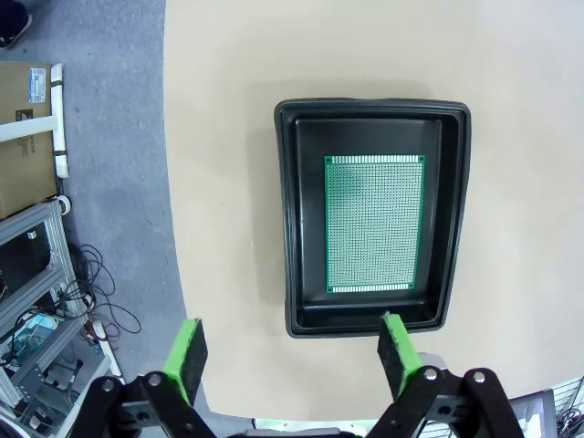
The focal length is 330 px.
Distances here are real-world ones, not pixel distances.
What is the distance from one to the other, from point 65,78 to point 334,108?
1316 mm

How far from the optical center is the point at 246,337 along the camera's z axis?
0.309 meters

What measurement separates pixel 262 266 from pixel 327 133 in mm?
124

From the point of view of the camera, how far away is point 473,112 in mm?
225

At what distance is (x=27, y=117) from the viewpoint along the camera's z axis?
0.883m

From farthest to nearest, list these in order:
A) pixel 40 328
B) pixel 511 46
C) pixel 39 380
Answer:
pixel 40 328 > pixel 39 380 > pixel 511 46

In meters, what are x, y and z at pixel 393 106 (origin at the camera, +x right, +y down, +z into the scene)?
(0.067, -0.077, 0.200)

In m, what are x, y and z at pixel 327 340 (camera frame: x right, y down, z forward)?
(0.034, 0.115, 0.306)

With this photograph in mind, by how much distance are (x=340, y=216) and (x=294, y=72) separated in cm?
11.7

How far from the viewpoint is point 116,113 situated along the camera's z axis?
3.456 ft

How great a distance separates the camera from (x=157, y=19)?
92.8cm

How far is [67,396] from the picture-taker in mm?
1344

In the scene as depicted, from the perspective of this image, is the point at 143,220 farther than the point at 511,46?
Yes

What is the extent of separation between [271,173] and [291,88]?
0.219ft

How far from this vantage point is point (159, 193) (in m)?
1.167

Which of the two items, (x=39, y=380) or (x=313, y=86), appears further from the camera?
(x=39, y=380)

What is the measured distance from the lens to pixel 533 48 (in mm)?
198

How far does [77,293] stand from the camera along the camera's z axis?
1226mm

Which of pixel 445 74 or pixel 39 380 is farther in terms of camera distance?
pixel 39 380

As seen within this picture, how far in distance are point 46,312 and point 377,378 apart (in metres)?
1.533

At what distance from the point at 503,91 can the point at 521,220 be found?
11.9 cm

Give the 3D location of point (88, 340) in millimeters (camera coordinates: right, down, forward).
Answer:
(-1132, 653, 1489)

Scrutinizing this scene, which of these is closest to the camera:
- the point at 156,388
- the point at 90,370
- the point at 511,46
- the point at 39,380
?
the point at 156,388
